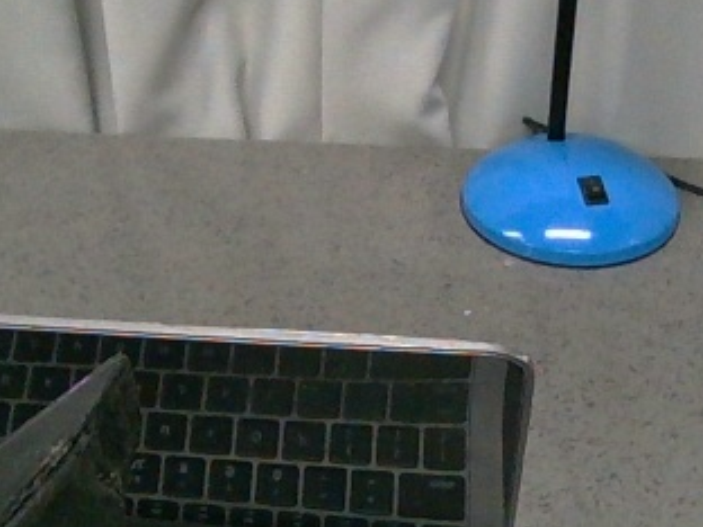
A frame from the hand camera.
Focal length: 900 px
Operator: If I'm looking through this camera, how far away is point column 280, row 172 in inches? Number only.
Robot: 25.0
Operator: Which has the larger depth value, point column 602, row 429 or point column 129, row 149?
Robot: point column 129, row 149
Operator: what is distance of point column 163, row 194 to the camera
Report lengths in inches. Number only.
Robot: 24.3
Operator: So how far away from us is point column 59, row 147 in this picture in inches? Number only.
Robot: 26.6
